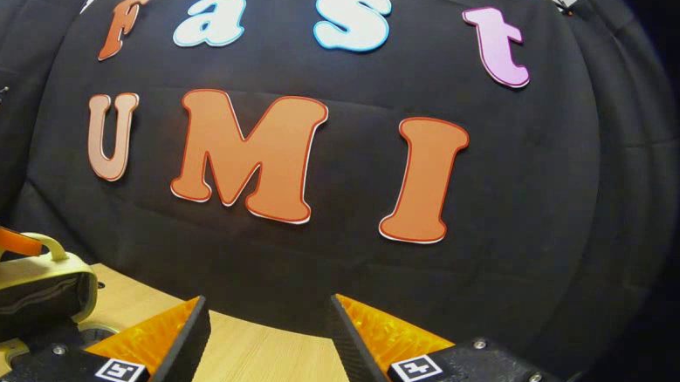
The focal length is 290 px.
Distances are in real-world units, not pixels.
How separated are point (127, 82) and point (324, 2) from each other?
2.053 feet

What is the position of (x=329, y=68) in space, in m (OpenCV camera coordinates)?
(-0.009, -0.300, 0.558)

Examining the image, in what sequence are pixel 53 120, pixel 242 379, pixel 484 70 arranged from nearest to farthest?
pixel 242 379
pixel 484 70
pixel 53 120

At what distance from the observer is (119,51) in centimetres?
59.0

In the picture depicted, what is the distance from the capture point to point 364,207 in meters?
0.590

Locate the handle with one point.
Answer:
(51, 247)

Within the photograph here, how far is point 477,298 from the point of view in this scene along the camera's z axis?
609mm

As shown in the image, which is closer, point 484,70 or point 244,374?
point 244,374

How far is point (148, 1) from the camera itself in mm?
575

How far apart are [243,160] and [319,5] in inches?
18.86

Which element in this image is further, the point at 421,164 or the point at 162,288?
the point at 162,288

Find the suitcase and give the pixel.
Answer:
(30, 290)

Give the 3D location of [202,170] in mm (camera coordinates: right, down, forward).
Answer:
(-317, -53, 594)

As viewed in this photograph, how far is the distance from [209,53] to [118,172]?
18.24 inches

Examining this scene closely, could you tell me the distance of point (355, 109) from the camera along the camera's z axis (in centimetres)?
56.3

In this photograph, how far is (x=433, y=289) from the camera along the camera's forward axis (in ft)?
2.011

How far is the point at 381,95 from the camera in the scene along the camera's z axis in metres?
0.558

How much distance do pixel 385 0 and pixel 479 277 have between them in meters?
0.783

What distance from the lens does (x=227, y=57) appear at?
573mm
